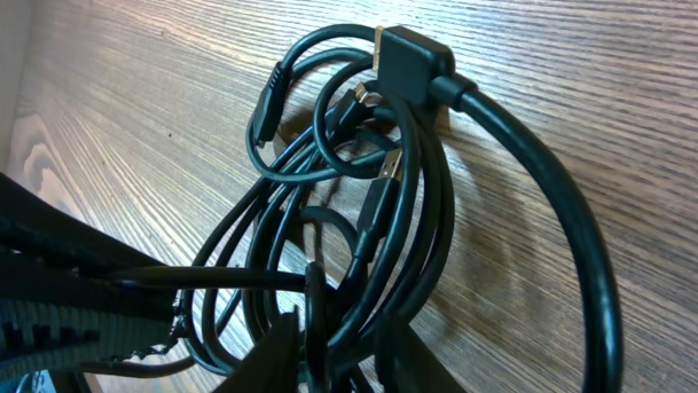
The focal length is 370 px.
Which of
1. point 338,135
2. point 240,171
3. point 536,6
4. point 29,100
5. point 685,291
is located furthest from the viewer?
point 29,100

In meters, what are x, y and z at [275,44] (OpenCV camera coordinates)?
(-0.045, -0.093, 0.226)

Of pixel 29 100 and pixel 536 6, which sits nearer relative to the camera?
pixel 536 6

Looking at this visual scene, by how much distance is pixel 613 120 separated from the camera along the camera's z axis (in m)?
0.12

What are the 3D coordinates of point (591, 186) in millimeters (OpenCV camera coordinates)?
(82, -4, 126)

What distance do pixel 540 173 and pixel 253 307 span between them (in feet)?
0.43

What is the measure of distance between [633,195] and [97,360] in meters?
0.16

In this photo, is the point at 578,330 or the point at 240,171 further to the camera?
the point at 240,171

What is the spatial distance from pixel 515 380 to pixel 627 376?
0.114ft

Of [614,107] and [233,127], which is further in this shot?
[233,127]

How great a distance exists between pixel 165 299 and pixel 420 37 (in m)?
0.09

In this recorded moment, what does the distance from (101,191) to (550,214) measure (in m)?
0.41

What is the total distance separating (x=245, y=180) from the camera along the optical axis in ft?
0.77

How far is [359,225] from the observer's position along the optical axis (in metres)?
0.13

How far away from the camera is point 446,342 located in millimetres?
153

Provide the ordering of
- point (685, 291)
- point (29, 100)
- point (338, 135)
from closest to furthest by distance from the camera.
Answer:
point (685, 291)
point (338, 135)
point (29, 100)

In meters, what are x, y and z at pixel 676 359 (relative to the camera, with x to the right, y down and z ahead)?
(0.097, 0.048, 0.112)

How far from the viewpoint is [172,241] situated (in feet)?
0.94

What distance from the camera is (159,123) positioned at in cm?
30.8

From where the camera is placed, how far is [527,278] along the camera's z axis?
13.6 centimetres

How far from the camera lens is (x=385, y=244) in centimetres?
11.2

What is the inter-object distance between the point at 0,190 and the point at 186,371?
0.23 m

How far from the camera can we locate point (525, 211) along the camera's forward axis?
13.8 cm
